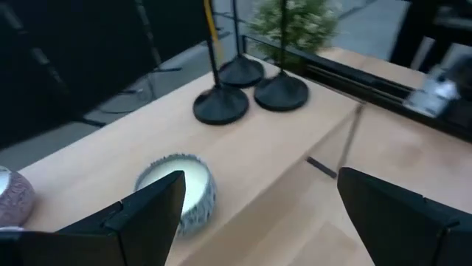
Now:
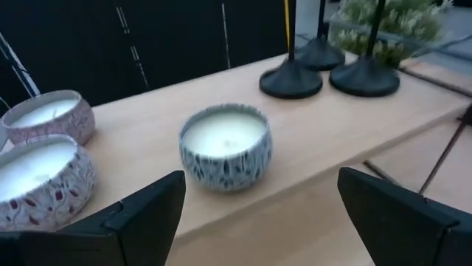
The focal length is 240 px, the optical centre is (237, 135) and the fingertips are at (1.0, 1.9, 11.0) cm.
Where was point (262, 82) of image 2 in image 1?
[196, 110]
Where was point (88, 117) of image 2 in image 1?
[25, 189]
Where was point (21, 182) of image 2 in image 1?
out of view
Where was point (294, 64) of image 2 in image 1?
[222, 90]
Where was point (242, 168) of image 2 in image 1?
[194, 219]
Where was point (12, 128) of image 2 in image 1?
out of view
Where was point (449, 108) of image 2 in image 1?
[347, 111]
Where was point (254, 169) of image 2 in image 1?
[204, 215]
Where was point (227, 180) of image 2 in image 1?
[184, 231]
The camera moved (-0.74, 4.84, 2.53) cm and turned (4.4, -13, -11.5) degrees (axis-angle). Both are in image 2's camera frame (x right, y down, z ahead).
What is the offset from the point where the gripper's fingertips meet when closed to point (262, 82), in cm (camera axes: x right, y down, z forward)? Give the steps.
Same point in image 1: (196, 110)
Lens distortion: small
Without the rotation = (196, 110) rotated by (-4.4, 13, 11.5) degrees = (254, 127)
Shift in y = 127 - 82 = 45 px
Pixels from centre = 127 - 135 = -8 px
Depth = (focal length * move down - pixels from centre * move ahead) / shift = (240 * 4.84 - (-8) * 2.53) / 45 = (1161.6 - (-20.24)) / 45 = 1181.84 / 45 = 26.3 cm
Right of the camera = (x - centre x) * depth / focal length = (262 - 237) * 26.3 / 240 = 2.7 cm
Down from the camera = (y - centre y) * depth / focal length = (82 - 135) * 26.3 / 240 = -5.8 cm
From the fingertips = (right, down, depth) - fingertips = (2.7, -5.8, 26.3) - (1.0, 1.9, 11.0) = (1.7, -7.7, 15.3) cm
Between the fingers? no
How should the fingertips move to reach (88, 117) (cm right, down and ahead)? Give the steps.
Same point in image 1: (25, 189)
Lens distortion: small
Without the rotation = (25, 189) rotated by (-4.4, 13, 11.5) degrees = (98, 166)
Shift in y = 166 - 117 = 49 px
Pixels from centre = 166 - 135 = 31 px
Depth = (focal length * move down - pixels from centre * move ahead) / shift = (240 * 4.84 - 31 * 2.53) / 49 = (1161.6 - 78.43) / 49 = 1083.17 / 49 = 22.1 cm
Right of the camera: about -14.0 cm
Down from the camera: about -1.7 cm
From the fingertips = (right, down, depth) - fingertips = (-14.0, -1.7, 22.1) - (1.0, 1.9, 11.0) = (-15.0, -3.6, 11.1) cm
Between the fingers? no
